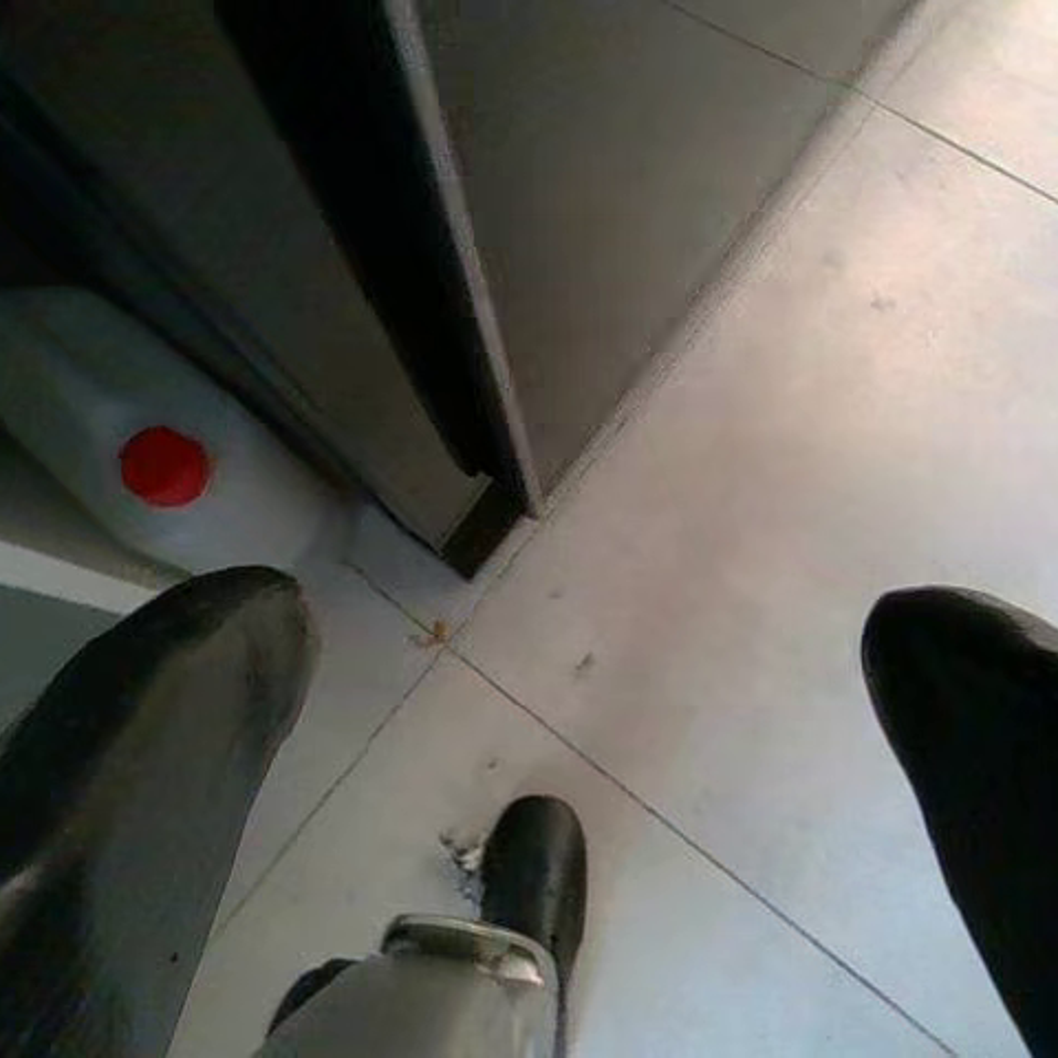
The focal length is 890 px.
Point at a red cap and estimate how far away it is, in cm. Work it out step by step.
Pixel: (166, 452)
Edge pixels: (122, 447), (205, 489)
Size in the image = sqrt((205 - 122)**2 + (489 - 447)**2) = 93 px
True size ~ 4.9 cm
Distance = focal length * true size / size in the image = 890 * 4.9 / 93 = 46.9 cm
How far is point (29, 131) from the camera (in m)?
0.204
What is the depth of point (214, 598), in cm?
8.6
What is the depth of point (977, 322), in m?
0.678
